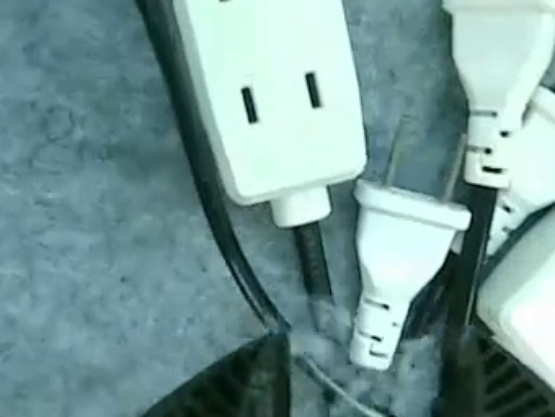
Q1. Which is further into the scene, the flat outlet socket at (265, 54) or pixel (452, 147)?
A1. pixel (452, 147)

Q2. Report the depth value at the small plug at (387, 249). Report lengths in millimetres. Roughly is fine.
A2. 149

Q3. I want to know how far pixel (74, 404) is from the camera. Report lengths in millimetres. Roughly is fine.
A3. 161

